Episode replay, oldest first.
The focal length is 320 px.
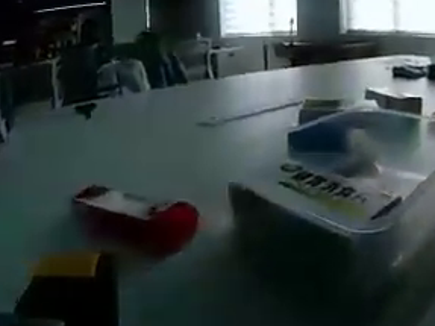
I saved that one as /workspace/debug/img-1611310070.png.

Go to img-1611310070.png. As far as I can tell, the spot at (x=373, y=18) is 2.548 m from the camera.
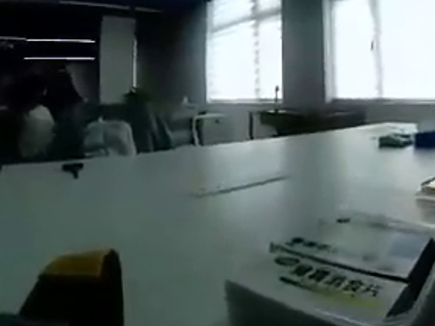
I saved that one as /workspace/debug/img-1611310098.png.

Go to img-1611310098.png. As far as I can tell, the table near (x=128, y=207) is 0.608 m from the camera.
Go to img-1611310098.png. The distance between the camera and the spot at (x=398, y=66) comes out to 2.373 m.
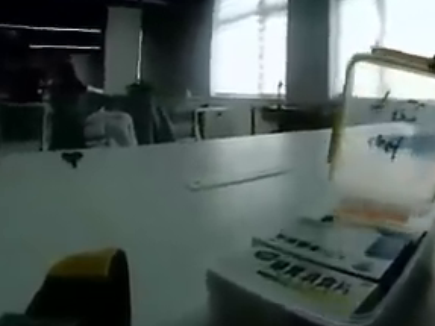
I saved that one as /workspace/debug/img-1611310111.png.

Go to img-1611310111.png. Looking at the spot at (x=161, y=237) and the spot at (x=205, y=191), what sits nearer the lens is the spot at (x=161, y=237).
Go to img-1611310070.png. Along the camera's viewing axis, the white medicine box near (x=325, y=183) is 0.233 m out.
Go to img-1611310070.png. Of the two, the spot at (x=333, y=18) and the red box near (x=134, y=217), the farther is the spot at (x=333, y=18).
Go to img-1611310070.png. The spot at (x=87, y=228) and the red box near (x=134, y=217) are 0.074 m apart.
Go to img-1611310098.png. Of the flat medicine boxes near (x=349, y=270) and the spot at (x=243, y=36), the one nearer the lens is the flat medicine boxes near (x=349, y=270).
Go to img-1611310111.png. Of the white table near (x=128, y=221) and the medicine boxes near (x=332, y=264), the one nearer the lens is the medicine boxes.
